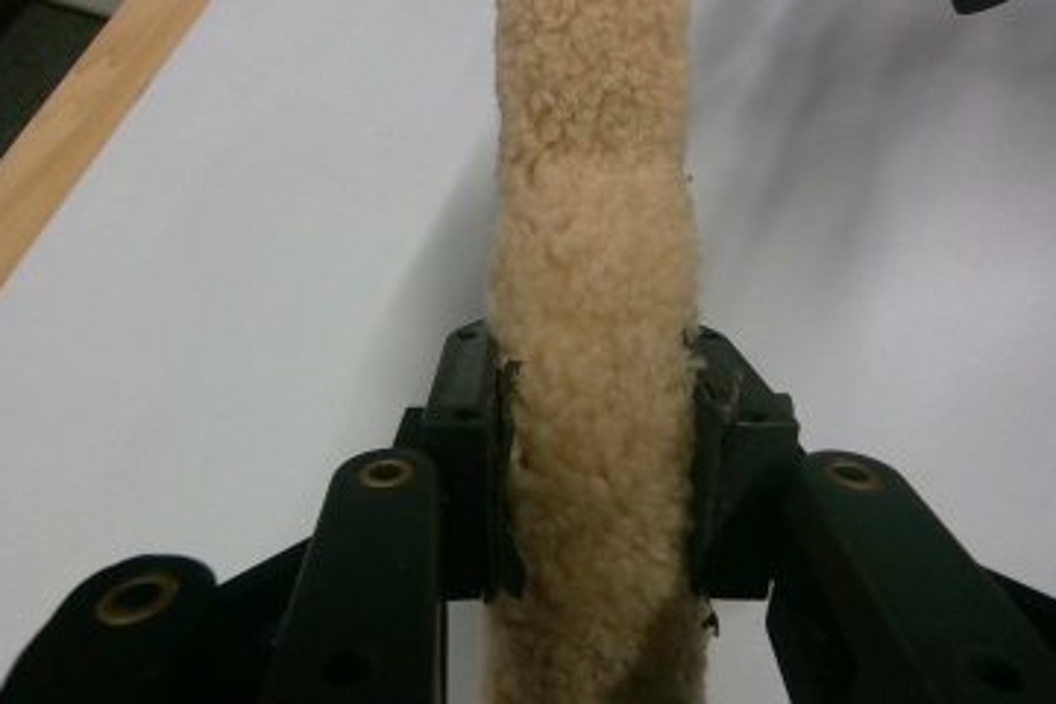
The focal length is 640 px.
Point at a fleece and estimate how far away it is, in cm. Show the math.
Position in the image: (596, 638)
Edge pixels: (503, 352), (690, 352)
Size in the image = 690 - 503 = 187 px
True size ≈ 2.6 cm
Depth = focal length · true size / size in the image = 640 · 2.6 / 187 = 8.9 cm
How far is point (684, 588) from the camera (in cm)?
8.5
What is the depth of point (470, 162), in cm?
27.7
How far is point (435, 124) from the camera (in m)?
0.290
